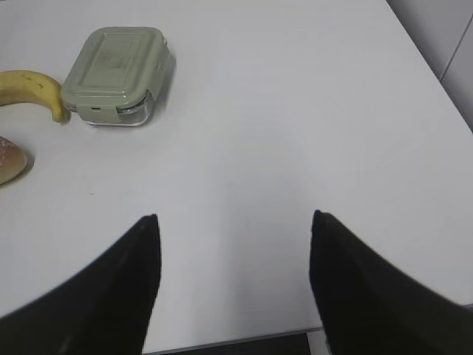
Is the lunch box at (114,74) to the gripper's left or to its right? left
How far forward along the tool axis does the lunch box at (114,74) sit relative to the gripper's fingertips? about 322 millimeters
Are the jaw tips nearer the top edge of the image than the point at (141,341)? yes
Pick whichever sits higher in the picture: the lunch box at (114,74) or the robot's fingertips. the lunch box at (114,74)
